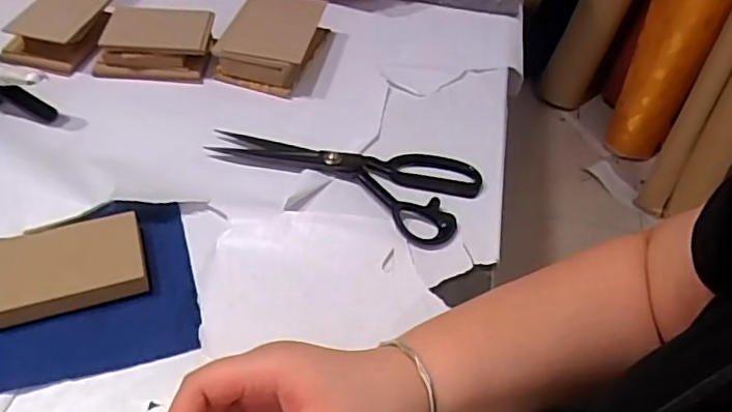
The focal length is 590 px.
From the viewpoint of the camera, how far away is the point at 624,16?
182.2cm

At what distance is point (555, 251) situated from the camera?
4.792 ft

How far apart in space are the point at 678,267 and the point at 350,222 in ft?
0.810

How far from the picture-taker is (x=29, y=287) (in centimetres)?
42.2

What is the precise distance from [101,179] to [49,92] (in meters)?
0.133

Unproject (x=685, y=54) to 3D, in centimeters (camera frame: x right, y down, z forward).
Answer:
(81.9, -38.9, 151.9)

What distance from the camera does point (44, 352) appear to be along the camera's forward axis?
40.9 cm

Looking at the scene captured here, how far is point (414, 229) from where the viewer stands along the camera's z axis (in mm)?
508

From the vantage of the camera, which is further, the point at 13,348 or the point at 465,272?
the point at 465,272

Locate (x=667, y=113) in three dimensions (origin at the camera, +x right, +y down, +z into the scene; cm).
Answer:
(80.5, -24.8, 158.7)

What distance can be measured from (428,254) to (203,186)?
20.2 cm

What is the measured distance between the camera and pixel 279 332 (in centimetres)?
44.0

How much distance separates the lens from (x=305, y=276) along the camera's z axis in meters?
0.467

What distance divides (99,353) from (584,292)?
33.6 cm

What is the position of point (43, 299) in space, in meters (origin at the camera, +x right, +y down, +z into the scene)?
(-0.229, 0.066, 0.420)

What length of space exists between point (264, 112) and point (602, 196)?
121.2cm

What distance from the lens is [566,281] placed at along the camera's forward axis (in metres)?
0.420

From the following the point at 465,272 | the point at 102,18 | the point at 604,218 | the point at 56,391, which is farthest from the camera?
the point at 604,218

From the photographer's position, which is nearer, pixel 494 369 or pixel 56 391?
pixel 494 369

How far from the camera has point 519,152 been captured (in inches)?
63.82

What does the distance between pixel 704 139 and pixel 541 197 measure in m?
0.400

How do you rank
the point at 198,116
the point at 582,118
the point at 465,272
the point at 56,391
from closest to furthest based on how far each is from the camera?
the point at 56,391, the point at 465,272, the point at 198,116, the point at 582,118

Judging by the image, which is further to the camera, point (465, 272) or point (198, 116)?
point (198, 116)
